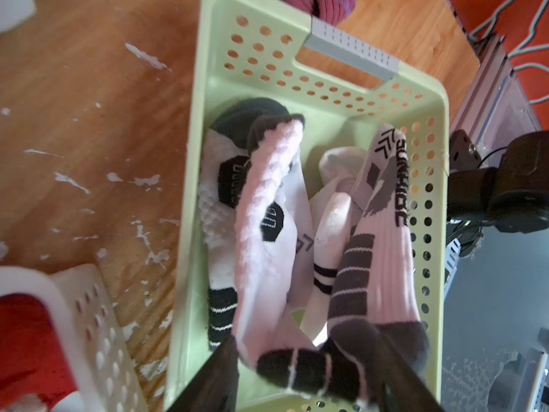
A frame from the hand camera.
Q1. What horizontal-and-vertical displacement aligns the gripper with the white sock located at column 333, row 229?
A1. 2.0 centimeters to the right; 0.1 centimeters up

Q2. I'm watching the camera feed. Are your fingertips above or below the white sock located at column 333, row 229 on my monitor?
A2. below

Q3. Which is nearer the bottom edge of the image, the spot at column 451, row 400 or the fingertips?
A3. the spot at column 451, row 400

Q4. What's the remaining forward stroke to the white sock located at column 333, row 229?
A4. 8.1 centimeters

